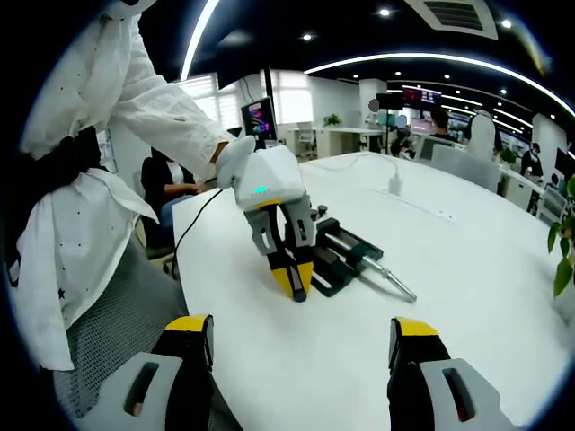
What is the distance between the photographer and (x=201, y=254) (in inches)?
13.94

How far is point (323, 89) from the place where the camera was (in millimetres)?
4404

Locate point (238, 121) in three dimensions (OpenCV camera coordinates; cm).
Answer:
(-136.7, -257.1, 394.1)

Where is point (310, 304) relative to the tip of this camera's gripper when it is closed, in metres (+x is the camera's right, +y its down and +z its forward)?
(0.016, 0.042, 0.119)

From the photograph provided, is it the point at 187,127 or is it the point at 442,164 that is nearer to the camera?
the point at 187,127

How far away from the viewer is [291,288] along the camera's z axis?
24.9 centimetres

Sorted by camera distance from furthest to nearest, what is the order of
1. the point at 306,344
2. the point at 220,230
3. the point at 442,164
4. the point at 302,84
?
the point at 302,84 → the point at 442,164 → the point at 220,230 → the point at 306,344

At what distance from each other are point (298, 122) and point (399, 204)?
4886mm

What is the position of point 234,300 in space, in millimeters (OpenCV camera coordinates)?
(-90, 106, 257)

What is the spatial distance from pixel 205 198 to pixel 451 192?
0.922 m

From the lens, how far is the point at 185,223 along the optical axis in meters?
0.480

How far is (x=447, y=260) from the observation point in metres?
0.274

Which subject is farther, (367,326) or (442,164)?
(442,164)

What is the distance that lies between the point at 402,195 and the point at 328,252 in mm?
397

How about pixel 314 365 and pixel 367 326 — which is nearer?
pixel 314 365

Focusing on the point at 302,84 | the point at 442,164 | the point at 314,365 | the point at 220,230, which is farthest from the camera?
the point at 302,84

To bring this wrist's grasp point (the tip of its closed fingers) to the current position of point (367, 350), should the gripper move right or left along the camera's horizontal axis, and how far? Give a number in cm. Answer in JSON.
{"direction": "right", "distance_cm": 8.0}

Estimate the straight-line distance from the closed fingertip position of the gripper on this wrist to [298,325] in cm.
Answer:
11.0

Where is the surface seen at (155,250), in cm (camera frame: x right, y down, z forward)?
(-92.8, 14.4, 102.2)

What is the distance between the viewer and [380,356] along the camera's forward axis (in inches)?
6.58

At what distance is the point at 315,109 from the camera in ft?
15.001

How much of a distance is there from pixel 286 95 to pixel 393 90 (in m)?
3.321

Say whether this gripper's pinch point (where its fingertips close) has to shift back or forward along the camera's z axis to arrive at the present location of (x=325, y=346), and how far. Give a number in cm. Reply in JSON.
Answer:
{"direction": "forward", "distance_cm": 6.5}

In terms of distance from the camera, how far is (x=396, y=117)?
297.0cm

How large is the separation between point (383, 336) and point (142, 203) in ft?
1.289

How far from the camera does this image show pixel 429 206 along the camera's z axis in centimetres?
45.9

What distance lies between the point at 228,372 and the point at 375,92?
6.013m
